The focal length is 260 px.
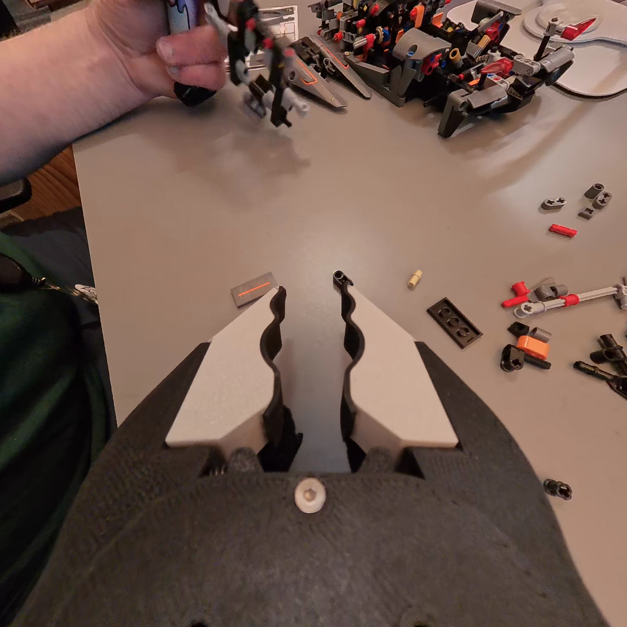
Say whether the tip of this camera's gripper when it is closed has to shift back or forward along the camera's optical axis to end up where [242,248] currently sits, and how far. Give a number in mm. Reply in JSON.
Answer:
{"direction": "forward", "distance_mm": 56}

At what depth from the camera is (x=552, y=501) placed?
12.8cm

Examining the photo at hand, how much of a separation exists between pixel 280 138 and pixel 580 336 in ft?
0.947

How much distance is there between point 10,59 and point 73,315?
0.753 feet

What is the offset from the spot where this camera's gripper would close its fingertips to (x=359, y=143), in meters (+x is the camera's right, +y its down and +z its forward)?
(0.042, -0.145, 0.096)

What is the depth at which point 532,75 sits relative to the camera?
22.7 cm

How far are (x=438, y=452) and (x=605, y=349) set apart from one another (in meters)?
0.162

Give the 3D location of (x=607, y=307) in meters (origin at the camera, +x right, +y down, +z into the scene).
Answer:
(0.185, -0.004, 0.166)

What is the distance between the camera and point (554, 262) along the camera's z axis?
182 millimetres

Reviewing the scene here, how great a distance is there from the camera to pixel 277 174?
0.240 metres

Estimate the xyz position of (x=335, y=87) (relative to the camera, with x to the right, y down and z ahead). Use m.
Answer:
(0.024, -0.247, 0.288)

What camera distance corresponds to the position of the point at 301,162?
0.799 ft

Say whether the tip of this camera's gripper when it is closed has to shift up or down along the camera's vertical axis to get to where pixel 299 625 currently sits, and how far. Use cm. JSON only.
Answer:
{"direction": "down", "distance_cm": 5.8}

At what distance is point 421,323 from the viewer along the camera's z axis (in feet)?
0.563

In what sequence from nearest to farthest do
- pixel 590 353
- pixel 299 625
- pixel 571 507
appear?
pixel 299 625, pixel 571 507, pixel 590 353

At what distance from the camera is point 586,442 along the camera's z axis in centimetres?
13.7

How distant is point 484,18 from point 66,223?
511mm

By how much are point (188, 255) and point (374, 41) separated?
12.21 inches

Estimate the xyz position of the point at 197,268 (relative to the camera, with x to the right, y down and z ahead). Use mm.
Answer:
(-90, -34, 203)

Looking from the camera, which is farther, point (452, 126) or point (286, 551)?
point (452, 126)

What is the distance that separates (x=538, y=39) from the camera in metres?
0.288

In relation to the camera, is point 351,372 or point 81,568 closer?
point 81,568

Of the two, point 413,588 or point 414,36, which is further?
point 414,36

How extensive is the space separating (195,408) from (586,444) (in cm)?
19.1

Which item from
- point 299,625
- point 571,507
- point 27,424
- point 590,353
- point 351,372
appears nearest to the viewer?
point 299,625

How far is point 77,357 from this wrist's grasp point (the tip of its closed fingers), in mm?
235

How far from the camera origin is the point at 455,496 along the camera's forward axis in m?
0.053
